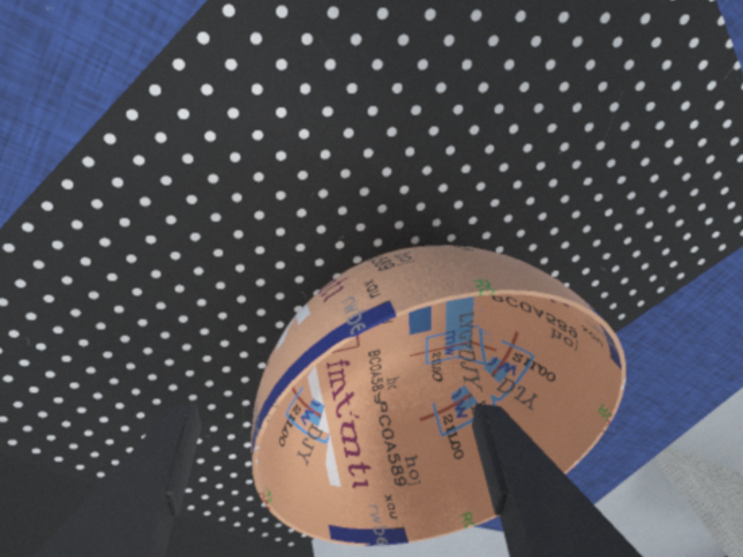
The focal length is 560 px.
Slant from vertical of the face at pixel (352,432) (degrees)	38
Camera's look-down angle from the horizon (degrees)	49
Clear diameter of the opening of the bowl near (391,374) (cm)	15.8
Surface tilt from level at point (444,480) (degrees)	74
